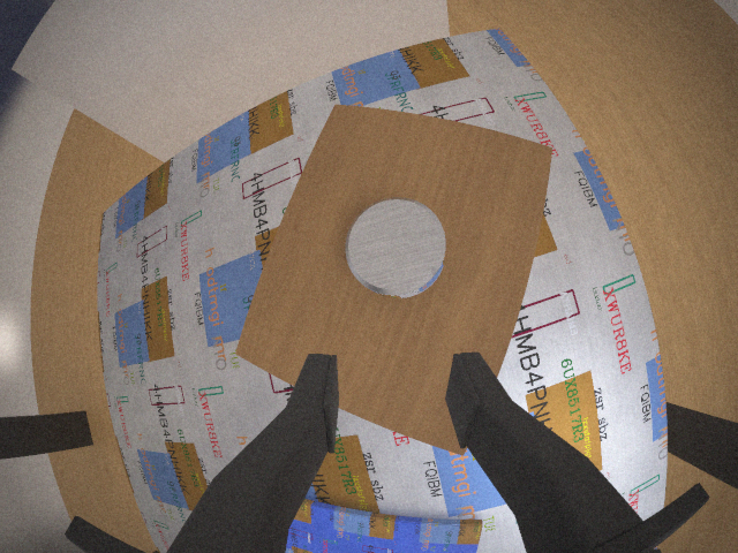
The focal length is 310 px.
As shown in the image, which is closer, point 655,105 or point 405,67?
point 405,67

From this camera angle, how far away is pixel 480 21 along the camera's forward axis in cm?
117.4

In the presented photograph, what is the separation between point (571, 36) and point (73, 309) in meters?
3.926

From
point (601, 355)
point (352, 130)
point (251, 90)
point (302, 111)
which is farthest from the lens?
point (251, 90)

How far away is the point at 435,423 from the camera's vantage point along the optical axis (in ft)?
0.807

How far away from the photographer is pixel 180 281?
0.348 m

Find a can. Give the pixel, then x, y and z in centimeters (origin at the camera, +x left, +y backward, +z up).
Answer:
(396, 247), at (-2.2, -24.6, 2.4)

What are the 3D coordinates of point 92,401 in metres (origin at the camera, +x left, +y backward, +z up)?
(2.014, -1.442, -0.912)

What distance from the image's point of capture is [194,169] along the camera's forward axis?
0.379m

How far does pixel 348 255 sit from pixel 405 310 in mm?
71

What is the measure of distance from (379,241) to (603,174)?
47.33 inches

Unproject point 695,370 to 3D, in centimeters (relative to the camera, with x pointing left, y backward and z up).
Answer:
(-132.7, -67.9, -38.2)

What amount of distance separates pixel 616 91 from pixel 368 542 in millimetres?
1815

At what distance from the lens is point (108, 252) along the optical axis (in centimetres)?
41.5

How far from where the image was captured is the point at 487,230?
0.865 ft

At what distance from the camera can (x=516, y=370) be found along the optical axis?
23.8 cm

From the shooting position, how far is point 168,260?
360 millimetres

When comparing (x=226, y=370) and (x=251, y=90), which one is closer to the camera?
(x=226, y=370)
